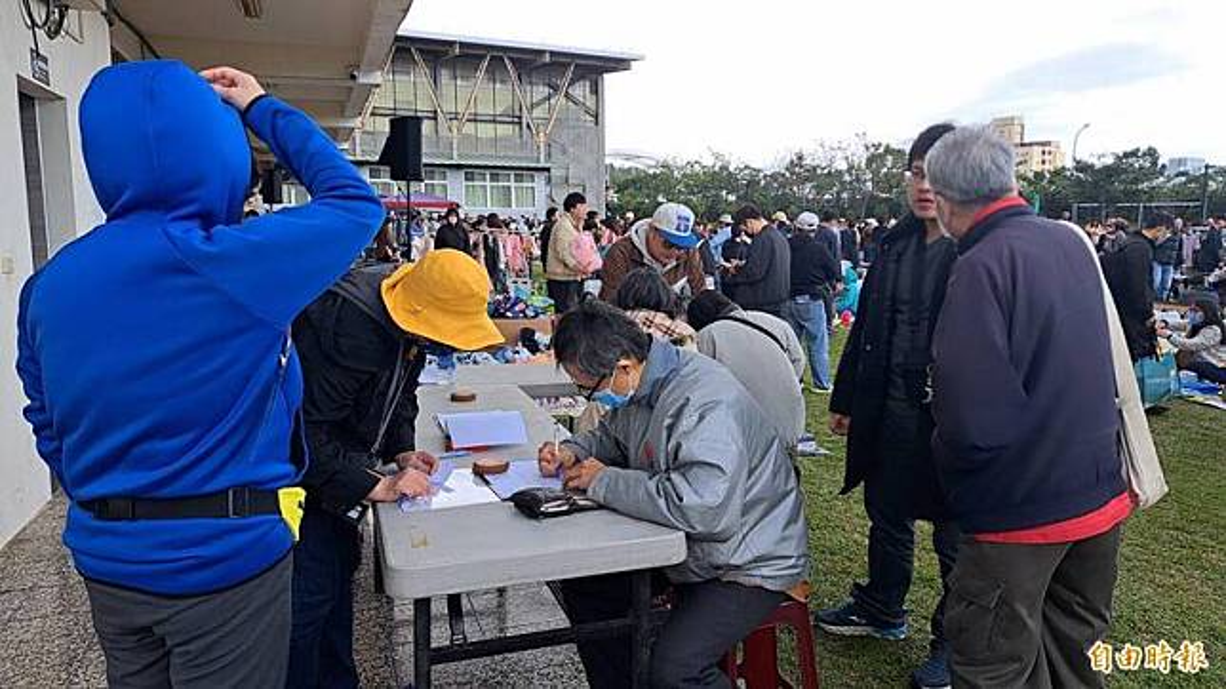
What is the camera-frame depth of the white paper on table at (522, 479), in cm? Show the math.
Opposite edges: (493, 491), (558, 478)
Real span across the line of sight ≈ 16.2 cm
Span in pixels = √((558 - 493)² + (491 - 478)²) = 66 px
Focal length ≈ 850 px
Distance = focal length × real span / span in pixels = 850 × 16.2 / 66 = 208.6 cm
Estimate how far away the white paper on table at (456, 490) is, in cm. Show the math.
Opposite edges: (400, 507), (498, 496)
Real span across the line of sight ≈ 22.5 cm
Span in pixels = √((498 - 400)² + (507 - 496)²) = 99 px
Distance = focal length × real span / span in pixels = 850 × 22.5 / 99 = 193.2 cm
